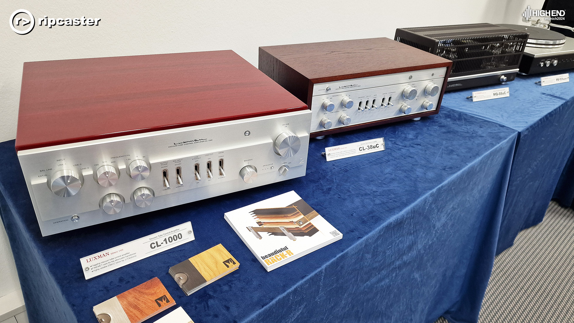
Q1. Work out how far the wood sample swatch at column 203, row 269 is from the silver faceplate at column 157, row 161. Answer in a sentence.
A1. The real-world distance between the wood sample swatch at column 203, row 269 and the silver faceplate at column 157, row 161 is approximately 15.8 centimetres.

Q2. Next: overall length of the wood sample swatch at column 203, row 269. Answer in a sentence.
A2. The longest measurement of the wood sample swatch at column 203, row 269 is around 8.2 centimetres.

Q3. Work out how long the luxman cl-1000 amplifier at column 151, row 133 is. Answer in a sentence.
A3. Along its longest axis, the luxman cl-1000 amplifier at column 151, row 133 measures 42.6 centimetres.

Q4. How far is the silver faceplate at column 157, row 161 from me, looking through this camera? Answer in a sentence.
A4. The z-distance from the camera to the silver faceplate at column 157, row 161 is 62.8 centimetres.

